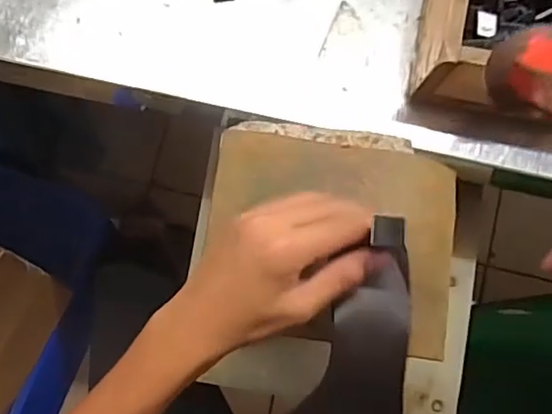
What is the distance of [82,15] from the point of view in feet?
1.537

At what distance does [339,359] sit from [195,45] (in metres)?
0.295

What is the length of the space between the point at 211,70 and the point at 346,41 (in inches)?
4.62

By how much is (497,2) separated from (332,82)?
0.136 metres

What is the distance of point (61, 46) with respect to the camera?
0.458 metres

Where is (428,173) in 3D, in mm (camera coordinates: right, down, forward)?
(111, -22, 446)

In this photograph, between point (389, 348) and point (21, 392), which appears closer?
point (389, 348)

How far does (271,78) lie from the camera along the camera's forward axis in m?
0.484

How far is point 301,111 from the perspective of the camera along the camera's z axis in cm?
48.1

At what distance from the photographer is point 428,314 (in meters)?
0.422

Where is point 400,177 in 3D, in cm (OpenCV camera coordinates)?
(8.8, -1.9, 43.7)

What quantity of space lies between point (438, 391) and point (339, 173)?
0.270m

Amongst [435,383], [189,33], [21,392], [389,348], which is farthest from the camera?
[21,392]

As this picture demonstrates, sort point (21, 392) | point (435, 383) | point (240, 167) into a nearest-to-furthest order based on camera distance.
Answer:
1. point (240, 167)
2. point (435, 383)
3. point (21, 392)

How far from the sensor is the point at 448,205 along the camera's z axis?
44.6cm

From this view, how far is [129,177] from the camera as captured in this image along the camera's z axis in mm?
1366

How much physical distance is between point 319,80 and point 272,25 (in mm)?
63

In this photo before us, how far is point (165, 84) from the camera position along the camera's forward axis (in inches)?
18.38

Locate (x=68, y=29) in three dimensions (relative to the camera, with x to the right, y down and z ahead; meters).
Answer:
(-0.185, -0.156, 0.463)

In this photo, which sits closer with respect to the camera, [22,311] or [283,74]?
[283,74]

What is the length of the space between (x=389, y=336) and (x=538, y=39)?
0.568 ft

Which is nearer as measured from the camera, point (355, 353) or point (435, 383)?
point (355, 353)

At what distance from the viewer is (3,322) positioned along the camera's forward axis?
0.645m
